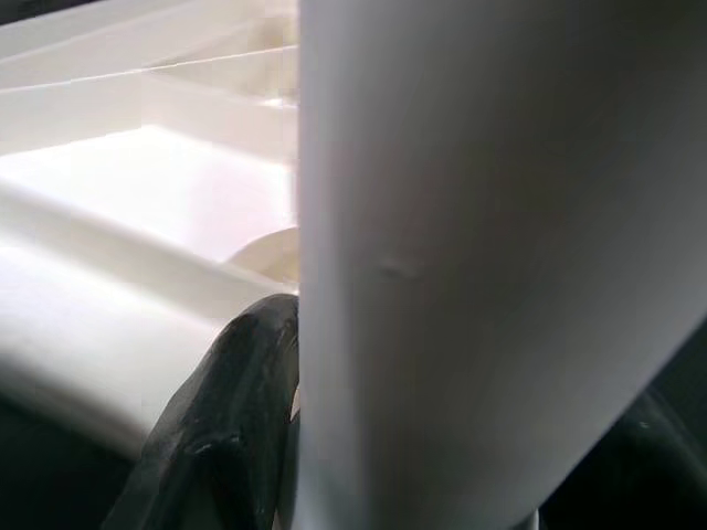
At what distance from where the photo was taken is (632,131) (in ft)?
0.152

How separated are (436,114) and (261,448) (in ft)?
0.162

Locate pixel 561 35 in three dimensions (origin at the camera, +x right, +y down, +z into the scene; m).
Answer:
(0.021, -0.022, 0.044)

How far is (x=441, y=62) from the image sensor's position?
5.0 cm

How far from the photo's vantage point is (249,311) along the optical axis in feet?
0.263

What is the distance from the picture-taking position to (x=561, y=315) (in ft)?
0.177

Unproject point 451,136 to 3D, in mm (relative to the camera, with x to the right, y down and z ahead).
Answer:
(11, -14, 50)

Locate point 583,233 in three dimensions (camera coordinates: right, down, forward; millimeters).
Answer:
(26, -3, 50)

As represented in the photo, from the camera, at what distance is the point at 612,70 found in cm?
4.5

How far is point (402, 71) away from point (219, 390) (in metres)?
0.048

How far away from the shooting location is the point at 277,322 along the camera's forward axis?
73mm

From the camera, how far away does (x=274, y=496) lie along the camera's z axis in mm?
65

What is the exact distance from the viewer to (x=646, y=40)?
0.143 ft

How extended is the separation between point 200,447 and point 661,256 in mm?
61

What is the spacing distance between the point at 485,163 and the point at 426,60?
14 millimetres

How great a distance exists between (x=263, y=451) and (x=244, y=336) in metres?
0.017

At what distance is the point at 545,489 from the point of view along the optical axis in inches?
2.41
